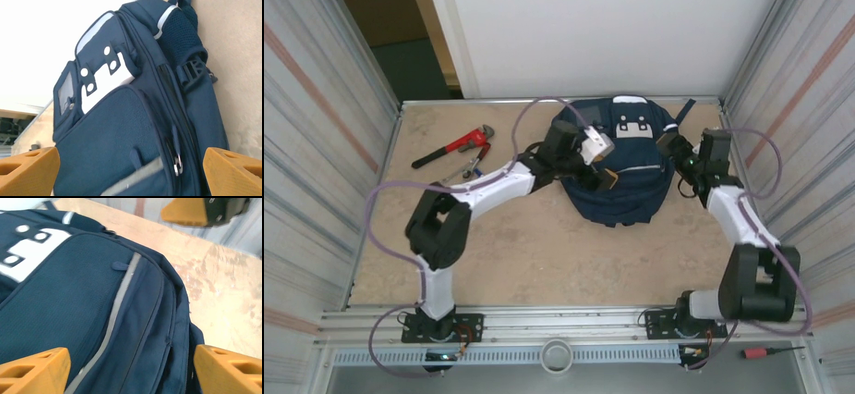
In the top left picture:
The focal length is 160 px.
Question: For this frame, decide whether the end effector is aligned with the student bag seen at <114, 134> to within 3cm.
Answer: no

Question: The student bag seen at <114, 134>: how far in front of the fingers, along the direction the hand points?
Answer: 9.2cm

